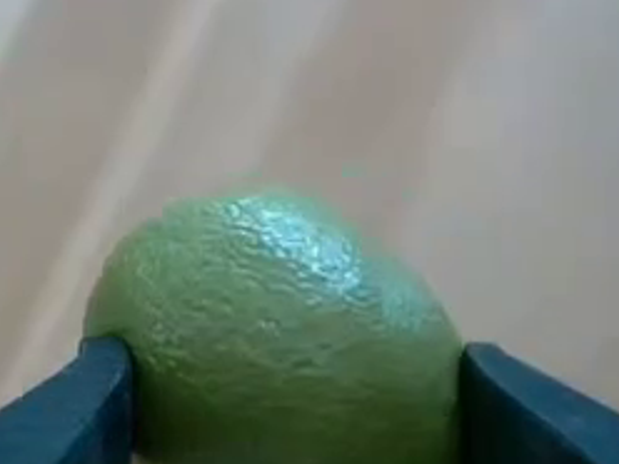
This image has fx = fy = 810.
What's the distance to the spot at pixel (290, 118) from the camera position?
About 26.0 centimetres.
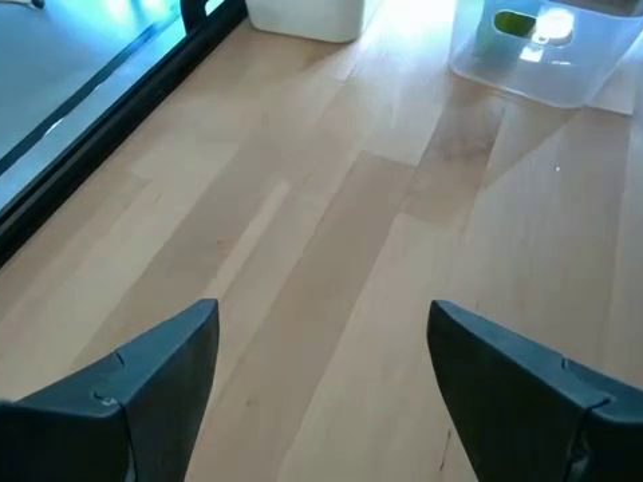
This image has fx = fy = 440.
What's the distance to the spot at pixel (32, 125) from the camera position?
About 163.1 centimetres.
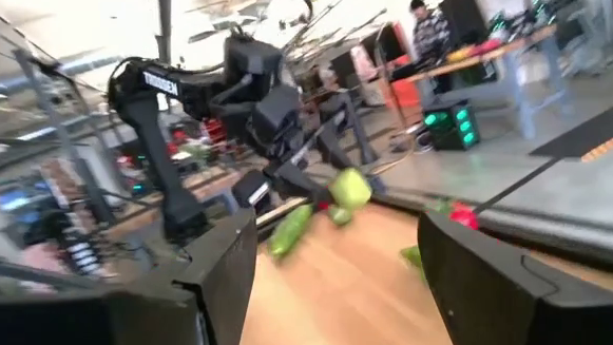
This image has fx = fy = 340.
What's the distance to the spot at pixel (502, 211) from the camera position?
About 217.0 centimetres.
